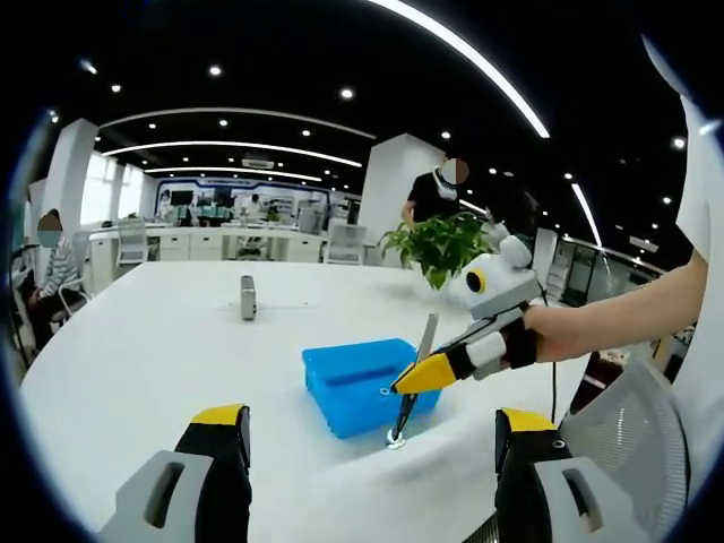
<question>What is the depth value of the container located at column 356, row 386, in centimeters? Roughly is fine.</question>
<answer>about 32 cm</answer>
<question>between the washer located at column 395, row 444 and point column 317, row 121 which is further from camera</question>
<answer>point column 317, row 121</answer>
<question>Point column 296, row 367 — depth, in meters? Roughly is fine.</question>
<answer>about 0.34 m</answer>
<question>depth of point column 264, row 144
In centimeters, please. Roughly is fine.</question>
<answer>about 360 cm</answer>
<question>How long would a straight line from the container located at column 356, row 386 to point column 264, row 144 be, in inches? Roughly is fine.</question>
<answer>about 196 in</answer>
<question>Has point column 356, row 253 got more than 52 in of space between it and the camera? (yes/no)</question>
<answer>yes</answer>
